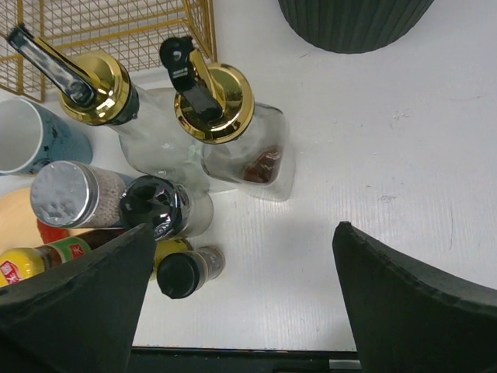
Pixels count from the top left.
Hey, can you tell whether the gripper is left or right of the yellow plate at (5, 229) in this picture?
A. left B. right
B.
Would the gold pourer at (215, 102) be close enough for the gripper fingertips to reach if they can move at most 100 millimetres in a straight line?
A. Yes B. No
A.
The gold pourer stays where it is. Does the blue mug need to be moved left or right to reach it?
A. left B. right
B.
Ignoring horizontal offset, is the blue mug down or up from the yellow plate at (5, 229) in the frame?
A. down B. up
B.
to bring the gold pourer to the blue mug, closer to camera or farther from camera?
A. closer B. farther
B.
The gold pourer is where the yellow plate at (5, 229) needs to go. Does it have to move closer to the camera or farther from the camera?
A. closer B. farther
A.
